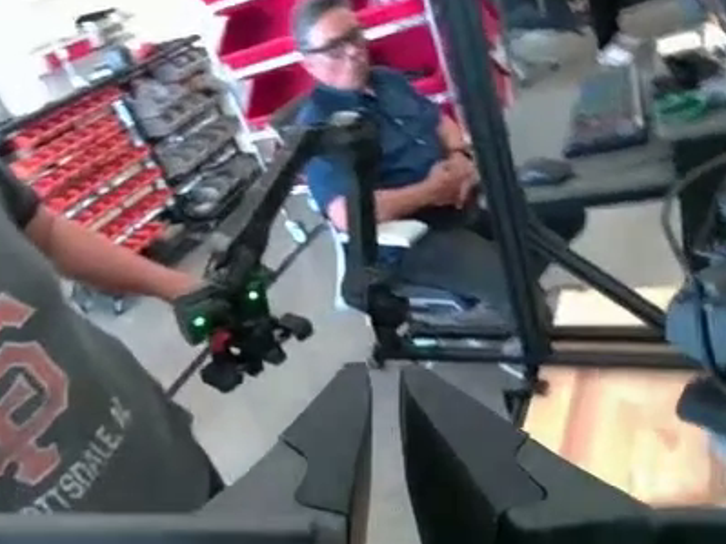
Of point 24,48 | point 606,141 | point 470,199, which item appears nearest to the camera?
point 606,141

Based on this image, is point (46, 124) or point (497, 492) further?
point (46, 124)

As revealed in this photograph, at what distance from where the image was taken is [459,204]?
1761mm

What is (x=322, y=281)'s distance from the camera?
10.551ft

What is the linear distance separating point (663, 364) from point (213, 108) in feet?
13.43

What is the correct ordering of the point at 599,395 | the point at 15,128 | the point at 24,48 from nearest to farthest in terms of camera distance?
the point at 599,395, the point at 15,128, the point at 24,48

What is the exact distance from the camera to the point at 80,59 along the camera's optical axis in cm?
397.5

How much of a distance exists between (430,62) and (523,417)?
2.31 metres

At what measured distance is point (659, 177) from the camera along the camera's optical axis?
1090 mm

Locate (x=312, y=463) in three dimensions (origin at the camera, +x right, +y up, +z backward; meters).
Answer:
(-0.006, -0.022, -0.067)

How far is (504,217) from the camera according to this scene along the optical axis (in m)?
0.77

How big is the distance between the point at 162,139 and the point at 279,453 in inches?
173.83

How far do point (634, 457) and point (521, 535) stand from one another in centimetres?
74.9

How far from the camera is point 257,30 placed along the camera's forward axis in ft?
9.95

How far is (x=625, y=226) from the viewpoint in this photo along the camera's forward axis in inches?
104.72

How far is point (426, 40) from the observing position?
108.38 inches

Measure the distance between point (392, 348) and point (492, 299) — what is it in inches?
27.39

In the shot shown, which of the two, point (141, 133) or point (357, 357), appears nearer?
point (357, 357)

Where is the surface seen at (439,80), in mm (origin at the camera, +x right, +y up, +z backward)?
(347, 878, -2768)

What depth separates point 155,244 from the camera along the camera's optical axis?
155.46 inches

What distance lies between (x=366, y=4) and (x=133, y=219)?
83.94 inches

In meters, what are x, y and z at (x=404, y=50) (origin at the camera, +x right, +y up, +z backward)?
(0.191, 1.034, -2.799)

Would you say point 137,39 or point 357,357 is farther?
point 137,39
